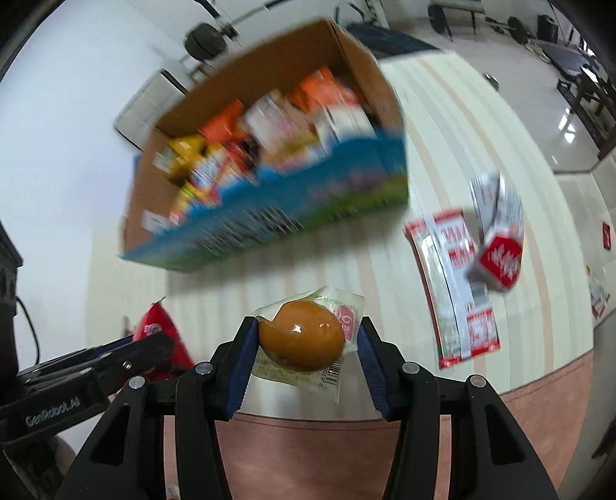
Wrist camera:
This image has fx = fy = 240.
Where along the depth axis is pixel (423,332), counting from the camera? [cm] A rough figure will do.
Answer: ~18 centimeters
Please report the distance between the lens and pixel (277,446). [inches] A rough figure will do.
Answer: ~8 inches
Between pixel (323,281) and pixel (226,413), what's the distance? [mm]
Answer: ~170 millimeters
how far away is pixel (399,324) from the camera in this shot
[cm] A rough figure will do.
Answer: ~19 centimeters
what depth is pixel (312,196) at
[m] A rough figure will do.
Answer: ~0.18 meters
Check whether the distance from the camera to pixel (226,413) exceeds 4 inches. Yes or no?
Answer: no
